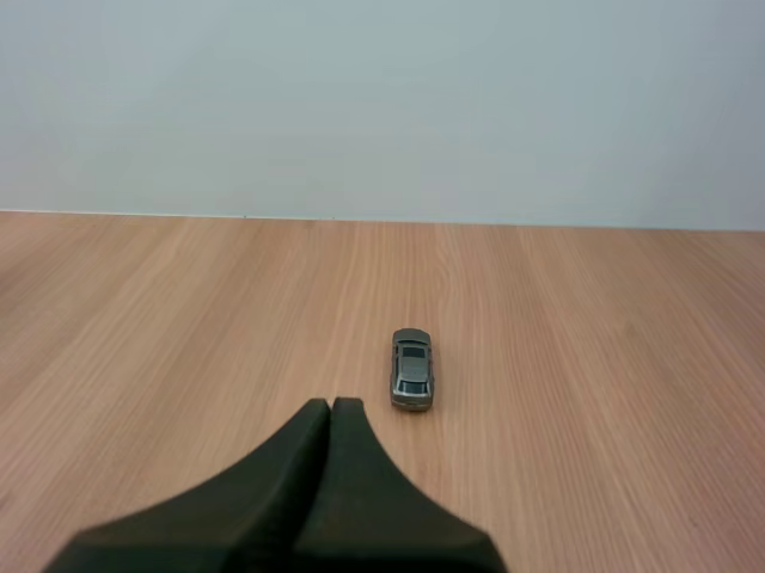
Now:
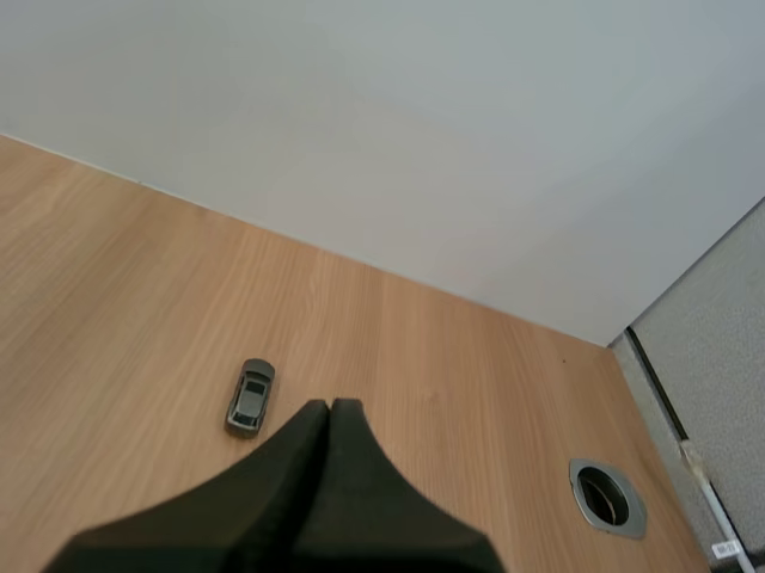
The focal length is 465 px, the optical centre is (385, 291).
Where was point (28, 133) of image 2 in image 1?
[144, 204]
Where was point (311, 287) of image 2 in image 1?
[440, 257]
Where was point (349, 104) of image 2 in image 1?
[420, 45]
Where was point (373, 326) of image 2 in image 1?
[524, 276]
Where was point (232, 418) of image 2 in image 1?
[397, 389]
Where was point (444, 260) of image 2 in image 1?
[579, 189]
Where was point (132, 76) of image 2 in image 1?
[212, 110]
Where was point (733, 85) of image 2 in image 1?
out of view
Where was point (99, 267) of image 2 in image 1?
[225, 290]
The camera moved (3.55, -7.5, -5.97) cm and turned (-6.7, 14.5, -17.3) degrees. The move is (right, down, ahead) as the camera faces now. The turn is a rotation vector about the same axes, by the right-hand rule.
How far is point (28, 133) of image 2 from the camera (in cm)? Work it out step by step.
Same point in image 1: (144, 204)
Lens distortion: small
Corrected for the turn = (144, 204) rotated by (6.7, -14.5, 17.3) degrees = (13, 20)
Parallax in y = 20 - 133 = -113 px
Pixels from centre = 20 - 291 = -271 px
Depth = (focal length * move down - pixels from centre * move ahead) / parallax = (465 * (-7.5) - (-271) * (-5.97)) / (-113) = (-3487.5 - 1617.87) / (-113) = -5105.37 / (-113) = 45.2 cm
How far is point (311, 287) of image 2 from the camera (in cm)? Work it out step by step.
Same point in image 1: (440, 257)
Lens distortion: small
Corrected for the turn = (440, 257) rotated by (6.7, -14.5, 17.3) degrees = (339, 203)
Parallax in y = 203 - 287 = -84 px
Pixels from centre = 203 - 291 = -88 px
Depth = (focal length * move down - pixels from centre * move ahead) / parallax = (465 * (-7.5) - (-88) * (-5.97)) / (-84) = (-3487.5 - 525.36) / (-84) = -4012.86 / (-84) = 47.8 cm
